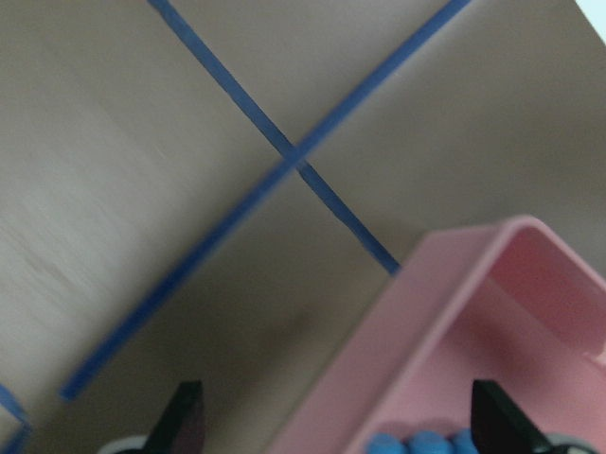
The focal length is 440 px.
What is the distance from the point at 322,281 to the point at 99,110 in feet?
0.601

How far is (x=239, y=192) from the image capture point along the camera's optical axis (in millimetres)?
295

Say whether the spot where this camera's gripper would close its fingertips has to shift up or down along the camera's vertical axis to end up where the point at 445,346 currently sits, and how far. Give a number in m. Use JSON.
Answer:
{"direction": "down", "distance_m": 0.029}

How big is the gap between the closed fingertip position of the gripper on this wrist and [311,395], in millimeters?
144

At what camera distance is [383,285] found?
0.314 meters

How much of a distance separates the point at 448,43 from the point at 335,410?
0.843ft

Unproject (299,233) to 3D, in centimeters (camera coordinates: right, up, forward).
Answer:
(-0.4, -0.3, 30.3)

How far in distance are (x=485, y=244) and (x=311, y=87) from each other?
15.4 cm

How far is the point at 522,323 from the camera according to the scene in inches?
12.96

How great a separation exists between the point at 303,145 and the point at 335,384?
157 mm

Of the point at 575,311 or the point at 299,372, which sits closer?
the point at 575,311

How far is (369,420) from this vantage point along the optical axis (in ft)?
0.679

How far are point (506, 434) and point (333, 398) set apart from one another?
0.151 meters

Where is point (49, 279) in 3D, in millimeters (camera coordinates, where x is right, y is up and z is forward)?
(-163, -32, 279)

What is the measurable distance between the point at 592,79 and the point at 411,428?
11.61 inches

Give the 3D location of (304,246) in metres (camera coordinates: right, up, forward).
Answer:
(-0.001, -0.012, 0.304)

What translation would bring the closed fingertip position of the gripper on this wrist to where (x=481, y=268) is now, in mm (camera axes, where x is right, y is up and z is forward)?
(72, 38, 52)

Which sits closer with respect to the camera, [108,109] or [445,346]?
[108,109]

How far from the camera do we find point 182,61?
11.19 inches

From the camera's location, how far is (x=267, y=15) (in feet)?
0.955

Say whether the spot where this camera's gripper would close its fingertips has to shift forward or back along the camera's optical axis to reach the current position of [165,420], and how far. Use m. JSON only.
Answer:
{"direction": "back", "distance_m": 0.041}

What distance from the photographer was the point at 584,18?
32.8 cm

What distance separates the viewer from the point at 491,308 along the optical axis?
32.5cm

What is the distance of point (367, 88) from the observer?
11.98 inches
